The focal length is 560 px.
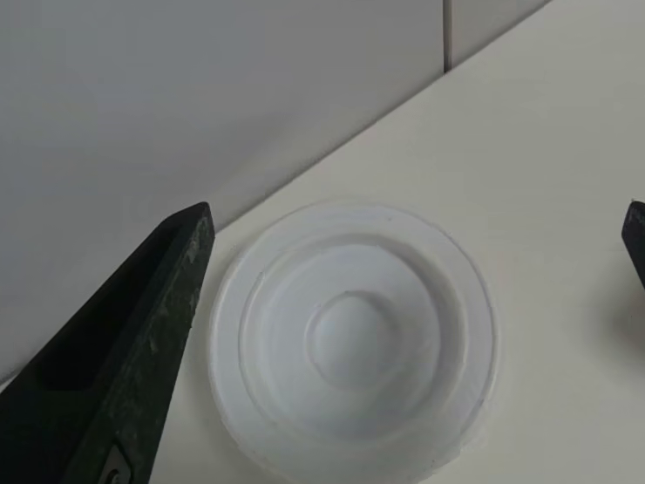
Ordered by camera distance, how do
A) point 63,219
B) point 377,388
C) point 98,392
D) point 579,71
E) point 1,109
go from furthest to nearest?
point 579,71, point 377,388, point 63,219, point 1,109, point 98,392

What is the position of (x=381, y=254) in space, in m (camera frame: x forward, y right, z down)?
(0.247, 0.026, 0.005)

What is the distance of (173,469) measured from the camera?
0.790ft

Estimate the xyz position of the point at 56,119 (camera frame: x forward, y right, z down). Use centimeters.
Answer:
(16.6, -7.6, -3.5)

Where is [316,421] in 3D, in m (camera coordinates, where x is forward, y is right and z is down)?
(0.229, -0.002, 0.072)

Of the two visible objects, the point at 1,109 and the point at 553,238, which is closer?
the point at 1,109

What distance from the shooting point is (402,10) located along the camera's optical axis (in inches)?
8.35

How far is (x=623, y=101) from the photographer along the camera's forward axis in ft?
0.803

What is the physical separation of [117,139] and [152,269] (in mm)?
99

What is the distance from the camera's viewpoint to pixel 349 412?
0.230 meters

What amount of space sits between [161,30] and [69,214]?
7.7 centimetres

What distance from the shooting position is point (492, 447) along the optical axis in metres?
0.215

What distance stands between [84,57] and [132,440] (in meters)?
0.112

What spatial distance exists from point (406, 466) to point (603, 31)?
218mm

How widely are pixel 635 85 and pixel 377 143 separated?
4.83 inches

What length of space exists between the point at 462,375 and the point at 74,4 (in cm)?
18.1

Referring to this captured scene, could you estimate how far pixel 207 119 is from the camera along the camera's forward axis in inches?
7.97

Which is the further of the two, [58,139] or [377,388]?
[377,388]

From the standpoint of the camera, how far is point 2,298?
22.0cm

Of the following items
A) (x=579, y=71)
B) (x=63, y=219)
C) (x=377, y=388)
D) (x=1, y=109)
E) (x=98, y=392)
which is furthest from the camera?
(x=579, y=71)

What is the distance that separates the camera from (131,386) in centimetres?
8.4

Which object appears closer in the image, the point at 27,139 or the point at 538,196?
the point at 27,139

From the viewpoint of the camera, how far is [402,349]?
23.4 centimetres
